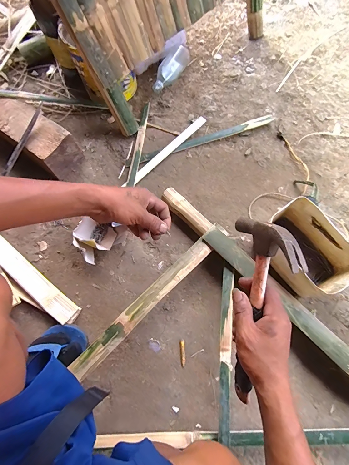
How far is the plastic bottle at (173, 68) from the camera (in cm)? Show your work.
Opposite edges: (186, 46), (153, 90)
Physical size ≈ 17.6 cm
Size in pixels = √((186 - 153)² + (90 - 46)²) = 55 px
Focal length ≈ 260 px
Depth = focal length × physical size / size in pixels = 260 × 17.6 / 55 = 83.2 cm
